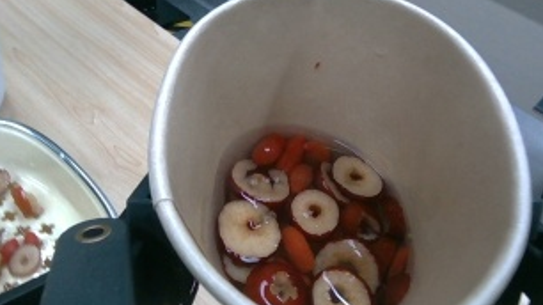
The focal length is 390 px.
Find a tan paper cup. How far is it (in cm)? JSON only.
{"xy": [322, 59], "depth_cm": 12.3}
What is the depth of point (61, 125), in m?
0.39
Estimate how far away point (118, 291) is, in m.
0.05
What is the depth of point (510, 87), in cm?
126.9
